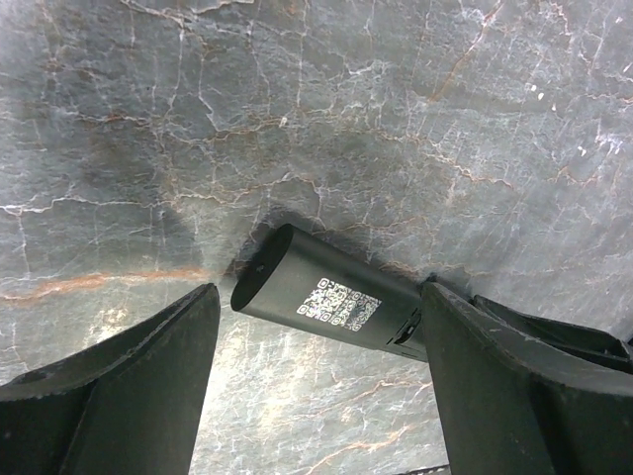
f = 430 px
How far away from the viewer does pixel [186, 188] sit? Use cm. 13.9 cm
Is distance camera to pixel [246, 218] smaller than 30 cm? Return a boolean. true
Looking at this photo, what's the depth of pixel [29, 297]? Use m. 0.136 m
